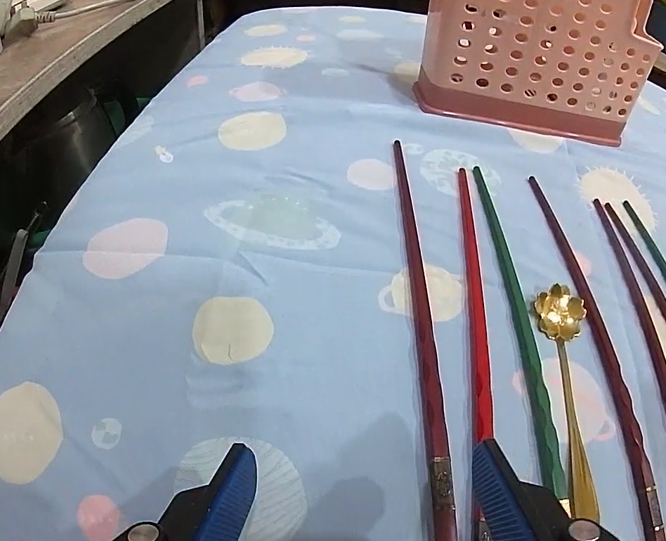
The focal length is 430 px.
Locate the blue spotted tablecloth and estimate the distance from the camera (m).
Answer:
(291, 313), 0.186 m

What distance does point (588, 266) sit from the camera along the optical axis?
0.21m

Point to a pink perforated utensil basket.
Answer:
[536,60]

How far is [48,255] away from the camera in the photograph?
0.21 metres

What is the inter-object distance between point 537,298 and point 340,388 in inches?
4.06

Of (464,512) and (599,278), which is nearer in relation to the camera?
(464,512)

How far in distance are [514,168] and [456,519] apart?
0.22 meters

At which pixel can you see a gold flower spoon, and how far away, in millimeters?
(560, 327), 182 millimeters

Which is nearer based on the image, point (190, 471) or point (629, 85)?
point (190, 471)

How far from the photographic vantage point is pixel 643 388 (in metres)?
0.17

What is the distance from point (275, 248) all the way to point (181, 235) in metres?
0.05

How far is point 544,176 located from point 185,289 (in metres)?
0.23

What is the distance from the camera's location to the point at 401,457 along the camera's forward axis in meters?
0.15

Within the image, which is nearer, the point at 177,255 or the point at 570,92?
the point at 177,255

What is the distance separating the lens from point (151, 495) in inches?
5.24

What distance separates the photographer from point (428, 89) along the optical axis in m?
0.30

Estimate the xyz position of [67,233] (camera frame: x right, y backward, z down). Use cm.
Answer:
(-15.5, -21.8, -2.7)

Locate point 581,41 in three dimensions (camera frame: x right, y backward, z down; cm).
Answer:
(17.1, -24.2, -17.3)

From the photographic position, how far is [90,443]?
14.4 cm

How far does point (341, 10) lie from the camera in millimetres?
492
